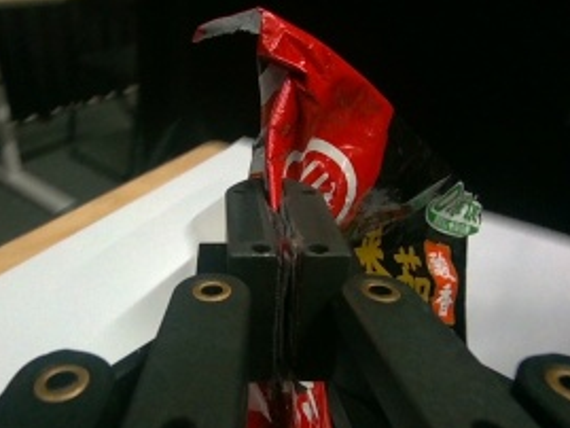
* **depth order pixel (22,37) vs pixel (316,335) - farther:** pixel (22,37)
* **nearest to cam (pixel (94,43)|pixel (371,140)):** pixel (371,140)
* **camera range to pixel (104,66):** 5.6ft
* **pixel (390,202) depth:** 0.5ft
